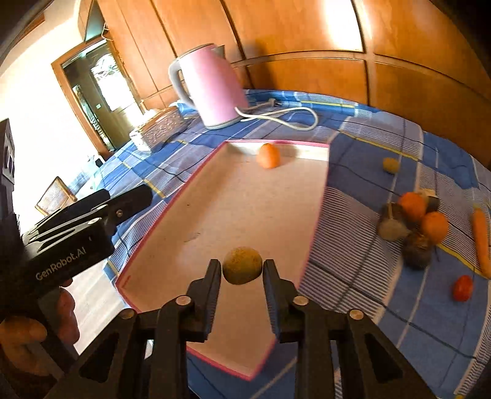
If I'm looking through this camera, how far away is the orange in millimetres?

Depth: 275 millimeters.

Could a parallel gripper set to 60 millimeters close around the orange? Return a boolean.

True

Out of the small round yellow-green fruit @ x=242, y=265 and the small green fruit @ x=390, y=165, which one is the farther away?

The small green fruit is the farther one.

please estimate depth for the tray
In millimetres, please.

Approximately 255 millimeters.

